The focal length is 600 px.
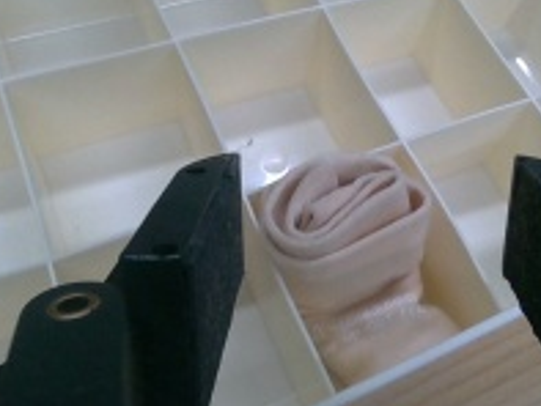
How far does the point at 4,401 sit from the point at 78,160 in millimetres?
184

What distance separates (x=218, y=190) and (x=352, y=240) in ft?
0.260

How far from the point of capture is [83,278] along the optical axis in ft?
0.594

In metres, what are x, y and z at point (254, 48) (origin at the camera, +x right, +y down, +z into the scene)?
(-0.006, -0.059, 0.223)

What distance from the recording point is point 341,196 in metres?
0.167

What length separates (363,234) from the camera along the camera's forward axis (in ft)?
0.546

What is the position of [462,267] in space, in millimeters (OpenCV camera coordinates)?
(61, 20, 185)

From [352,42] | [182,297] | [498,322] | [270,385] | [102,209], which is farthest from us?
[352,42]

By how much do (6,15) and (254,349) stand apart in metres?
0.165

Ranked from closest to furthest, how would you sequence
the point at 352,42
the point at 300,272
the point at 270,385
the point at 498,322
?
the point at 498,322 → the point at 300,272 → the point at 270,385 → the point at 352,42

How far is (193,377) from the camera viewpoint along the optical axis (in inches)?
3.16

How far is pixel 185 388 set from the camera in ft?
0.265

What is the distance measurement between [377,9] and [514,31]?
0.089m

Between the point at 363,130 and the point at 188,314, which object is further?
the point at 363,130

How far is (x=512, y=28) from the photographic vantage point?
27.9 cm

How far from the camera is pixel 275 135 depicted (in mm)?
245

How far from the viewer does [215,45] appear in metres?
0.214

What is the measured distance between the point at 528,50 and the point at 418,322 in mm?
163

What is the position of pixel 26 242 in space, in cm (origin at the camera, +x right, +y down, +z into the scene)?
(-8.6, 1.4, 21.9)

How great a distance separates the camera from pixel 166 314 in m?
0.078

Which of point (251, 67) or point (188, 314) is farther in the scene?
point (251, 67)

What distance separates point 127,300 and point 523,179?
2.45 inches

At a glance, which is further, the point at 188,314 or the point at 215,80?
the point at 215,80
